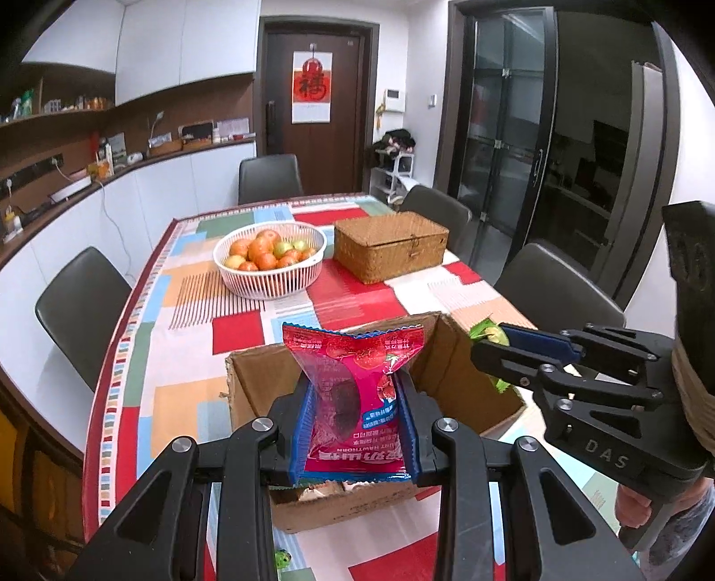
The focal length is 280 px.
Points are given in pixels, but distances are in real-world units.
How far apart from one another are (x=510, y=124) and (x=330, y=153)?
1.54m

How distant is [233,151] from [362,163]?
1.13 metres

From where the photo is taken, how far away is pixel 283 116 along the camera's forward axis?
1820mm

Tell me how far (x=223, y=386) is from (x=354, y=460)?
339 millimetres

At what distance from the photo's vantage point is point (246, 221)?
885 mm

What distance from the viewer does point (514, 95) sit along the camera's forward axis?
3.351ft

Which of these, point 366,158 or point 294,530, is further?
point 366,158

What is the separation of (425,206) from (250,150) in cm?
132.1

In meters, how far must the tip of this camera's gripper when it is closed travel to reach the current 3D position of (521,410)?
0.16

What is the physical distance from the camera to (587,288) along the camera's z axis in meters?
0.48

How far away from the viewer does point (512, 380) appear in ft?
0.37

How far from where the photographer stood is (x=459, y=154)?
5.327ft

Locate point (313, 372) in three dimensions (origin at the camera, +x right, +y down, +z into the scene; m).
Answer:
(-0.015, 0.025, 0.098)

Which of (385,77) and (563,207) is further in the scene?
(563,207)

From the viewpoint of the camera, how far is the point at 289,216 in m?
0.91

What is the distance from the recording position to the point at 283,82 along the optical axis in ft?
5.33

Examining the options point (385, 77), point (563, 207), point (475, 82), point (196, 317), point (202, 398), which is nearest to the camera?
point (202, 398)

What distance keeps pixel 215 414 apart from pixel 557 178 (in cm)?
379.5

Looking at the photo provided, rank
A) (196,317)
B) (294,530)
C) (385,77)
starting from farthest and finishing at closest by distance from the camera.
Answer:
(385,77)
(196,317)
(294,530)

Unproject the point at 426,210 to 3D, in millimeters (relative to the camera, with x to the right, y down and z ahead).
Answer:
(249, -326, 898)

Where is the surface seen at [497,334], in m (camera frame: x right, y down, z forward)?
(0.080, 0.017, 0.139)

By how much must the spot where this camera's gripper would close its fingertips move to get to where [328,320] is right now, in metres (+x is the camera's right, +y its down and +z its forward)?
(-0.047, -0.005, 0.361)

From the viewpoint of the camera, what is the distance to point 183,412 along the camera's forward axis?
0.32 metres

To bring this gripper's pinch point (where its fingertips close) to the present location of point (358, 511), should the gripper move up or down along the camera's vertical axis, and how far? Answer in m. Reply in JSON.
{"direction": "down", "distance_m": 0.151}

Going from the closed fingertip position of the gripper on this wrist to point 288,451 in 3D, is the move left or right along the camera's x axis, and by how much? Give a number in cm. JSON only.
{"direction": "left", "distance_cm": 1.9}

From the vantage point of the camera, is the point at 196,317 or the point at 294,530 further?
the point at 196,317
